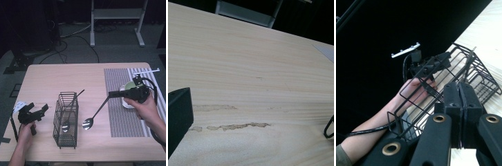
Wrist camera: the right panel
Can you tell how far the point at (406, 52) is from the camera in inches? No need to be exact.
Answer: It's roughly 17 inches from the lens.
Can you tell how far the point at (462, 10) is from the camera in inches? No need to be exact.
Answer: It's roughly 43 inches from the lens.
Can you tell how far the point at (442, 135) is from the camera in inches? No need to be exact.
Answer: It's roughly 2 inches from the lens.
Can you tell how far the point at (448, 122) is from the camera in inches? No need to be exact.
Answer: It's roughly 3 inches from the lens.
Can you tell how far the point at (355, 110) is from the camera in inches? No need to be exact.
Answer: It's roughly 53 inches from the lens.
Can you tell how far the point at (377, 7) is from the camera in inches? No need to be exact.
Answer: It's roughly 39 inches from the lens.
